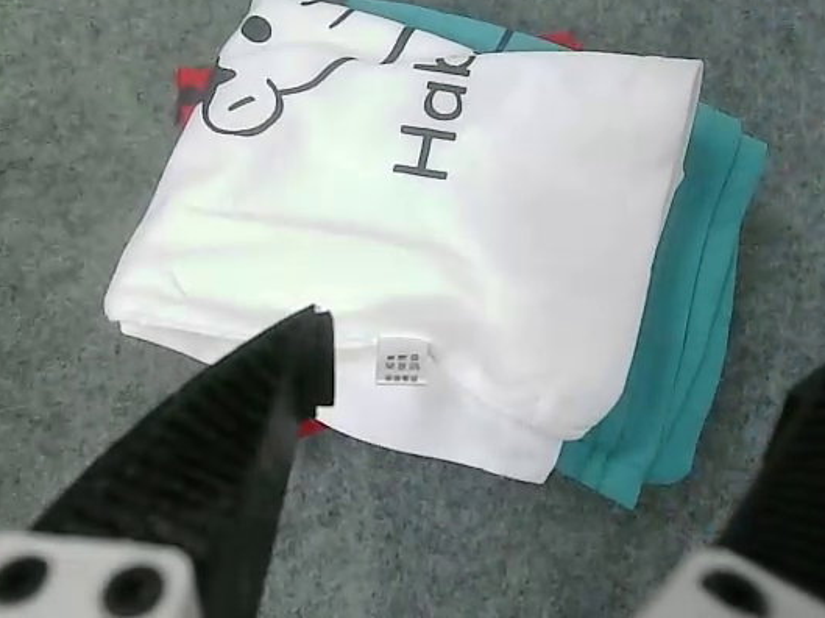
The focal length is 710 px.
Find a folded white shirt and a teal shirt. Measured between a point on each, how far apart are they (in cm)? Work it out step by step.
Folded white shirt: pixel (415, 228), depth ≈ 21.5 cm
Teal shirt: pixel (696, 322), depth ≈ 23.3 cm
Difference in the image plane ≈ 9.8 cm
Depth difference = 23.3 − 21.5 = 1.8 cm
Straight-line distance = √(difference in the image plane² + depth difference²) = √(9.8² + 1.8²) = 10.0 cm
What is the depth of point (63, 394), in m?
0.283
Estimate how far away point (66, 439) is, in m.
0.281
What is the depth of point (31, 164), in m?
0.293
